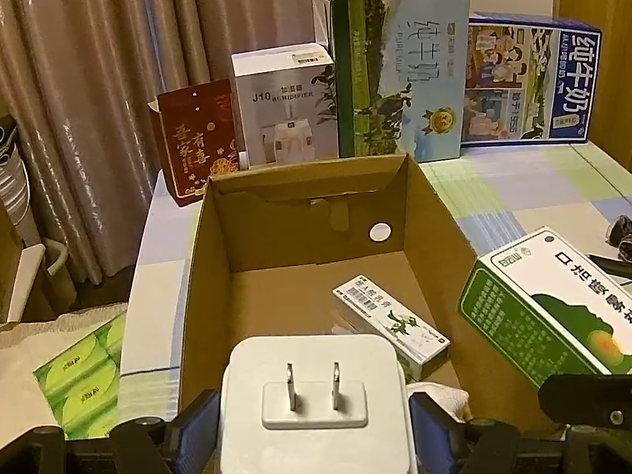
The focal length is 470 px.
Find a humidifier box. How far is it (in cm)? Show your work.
Location: (285, 106)
Opposite edges: (237, 110), (335, 99)
Apparent span = sqrt((335 - 237)^2 + (110 - 99)^2) = 99 px
Actual span ≈ 13.5 cm
Depth = focal length * actual span / apparent span = 470 * 13.5 / 99 = 64.1 cm
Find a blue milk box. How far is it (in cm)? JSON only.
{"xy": [530, 78], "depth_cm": 67.0}
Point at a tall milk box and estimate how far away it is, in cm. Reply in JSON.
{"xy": [398, 71], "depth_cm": 60.2}
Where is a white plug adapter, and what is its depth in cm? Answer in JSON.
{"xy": [315, 429], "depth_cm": 12.8}
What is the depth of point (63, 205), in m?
1.490
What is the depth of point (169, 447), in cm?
10.0
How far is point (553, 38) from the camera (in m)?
0.621
